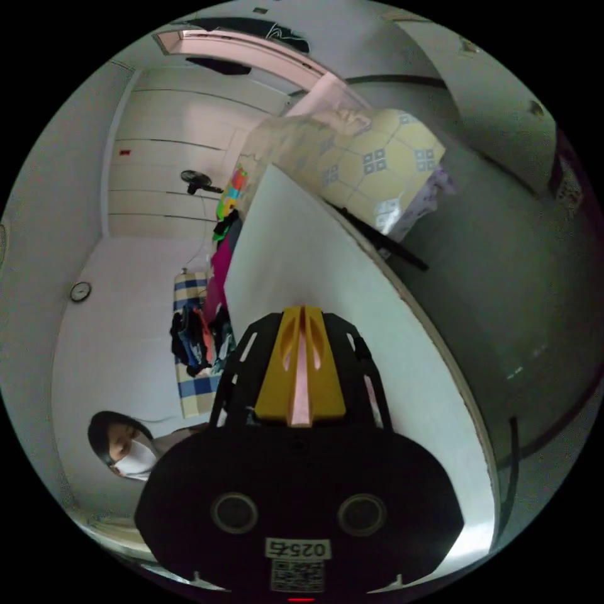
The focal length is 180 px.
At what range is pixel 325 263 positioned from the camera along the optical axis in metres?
0.190

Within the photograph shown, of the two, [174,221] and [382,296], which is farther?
[174,221]

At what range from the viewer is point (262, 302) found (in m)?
0.318

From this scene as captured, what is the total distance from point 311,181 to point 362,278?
1.883 feet

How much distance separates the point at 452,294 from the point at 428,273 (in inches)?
6.38

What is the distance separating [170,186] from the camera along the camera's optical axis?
6.590 feet

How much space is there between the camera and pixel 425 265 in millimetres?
700

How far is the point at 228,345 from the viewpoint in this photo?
1.080 meters

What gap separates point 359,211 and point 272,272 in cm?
34.1

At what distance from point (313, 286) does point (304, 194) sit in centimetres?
13.1

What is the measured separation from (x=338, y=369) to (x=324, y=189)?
58.7 cm

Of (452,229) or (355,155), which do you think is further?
(452,229)

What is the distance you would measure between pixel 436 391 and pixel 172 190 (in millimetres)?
3652

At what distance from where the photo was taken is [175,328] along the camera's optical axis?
35.66 inches

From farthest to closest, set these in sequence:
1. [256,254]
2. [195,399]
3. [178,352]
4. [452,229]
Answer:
1. [195,399]
2. [178,352]
3. [452,229]
4. [256,254]

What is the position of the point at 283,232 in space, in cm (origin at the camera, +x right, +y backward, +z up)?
(-3.1, -25.7, 11.9)

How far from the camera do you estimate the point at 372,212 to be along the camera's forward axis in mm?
429

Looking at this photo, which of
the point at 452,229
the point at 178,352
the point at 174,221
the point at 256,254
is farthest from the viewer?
the point at 174,221

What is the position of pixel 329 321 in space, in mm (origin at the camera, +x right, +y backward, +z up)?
(16, -107, -7)

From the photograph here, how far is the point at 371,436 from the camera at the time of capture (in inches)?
1.81

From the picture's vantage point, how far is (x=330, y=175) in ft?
1.526

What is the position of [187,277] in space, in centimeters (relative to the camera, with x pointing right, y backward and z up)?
(-164.2, -217.0, 45.3)

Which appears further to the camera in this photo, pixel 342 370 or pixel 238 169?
pixel 238 169
